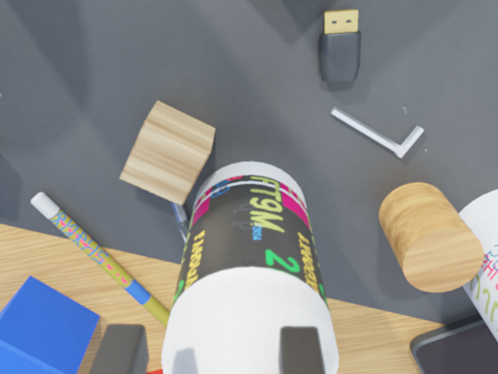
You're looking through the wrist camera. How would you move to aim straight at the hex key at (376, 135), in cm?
right by 7.2 centimeters; up by 1.7 centimeters
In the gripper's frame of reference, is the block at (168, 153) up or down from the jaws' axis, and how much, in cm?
up by 1.9 centimeters
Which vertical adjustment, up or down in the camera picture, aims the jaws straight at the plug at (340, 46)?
up
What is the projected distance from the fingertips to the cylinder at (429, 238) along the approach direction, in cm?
7.6 centimeters
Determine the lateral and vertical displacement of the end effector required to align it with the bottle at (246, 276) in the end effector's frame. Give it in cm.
right by 0.9 centimeters; up by 0.0 centimeters
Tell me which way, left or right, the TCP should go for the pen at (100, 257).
left
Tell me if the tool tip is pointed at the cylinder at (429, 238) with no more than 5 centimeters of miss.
nope
